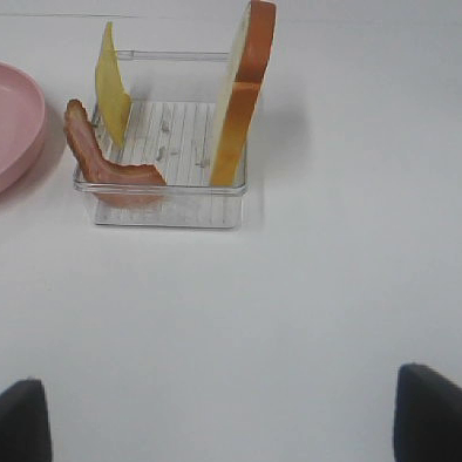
(1) how much the gripper must go left-right, up-down and front-back for touching the toy bread slice at (251, 49)?
A. right by 0.033 m, up by 0.063 m, forward by 0.332 m
B. right by 0.033 m, down by 0.063 m, forward by 0.332 m
C. left by 0.033 m, up by 0.063 m, forward by 0.332 m
D. left by 0.033 m, down by 0.063 m, forward by 0.332 m
Solution: A
(2) Check the distance from my fingertips to the smooth bacon strip.
A. 1.349 m
B. 0.356 m
C. 0.555 m
D. 0.865 m
Solution: B
